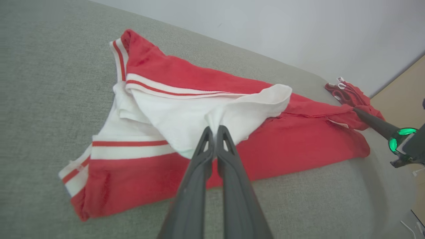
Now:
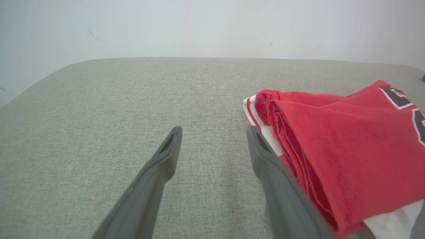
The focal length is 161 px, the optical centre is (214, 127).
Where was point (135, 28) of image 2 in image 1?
out of view
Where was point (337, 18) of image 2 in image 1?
[275, 23]
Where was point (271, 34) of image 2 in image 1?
[219, 17]
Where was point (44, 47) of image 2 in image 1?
out of view
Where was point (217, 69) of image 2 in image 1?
[159, 34]
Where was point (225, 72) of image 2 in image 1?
[167, 40]
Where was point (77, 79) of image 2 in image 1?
out of view
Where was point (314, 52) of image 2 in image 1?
[252, 48]
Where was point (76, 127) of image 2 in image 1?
out of view
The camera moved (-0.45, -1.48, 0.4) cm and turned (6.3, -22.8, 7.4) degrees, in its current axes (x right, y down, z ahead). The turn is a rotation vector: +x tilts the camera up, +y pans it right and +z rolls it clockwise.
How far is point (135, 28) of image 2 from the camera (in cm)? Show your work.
Match in image 1: out of view, so can't triangulate
Depth by eye ≈ 51.1 cm
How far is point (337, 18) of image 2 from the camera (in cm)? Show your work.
Match in image 1: (275, 23)
Lens distortion: too large to triangulate
Depth by eye ≈ 52.9 cm
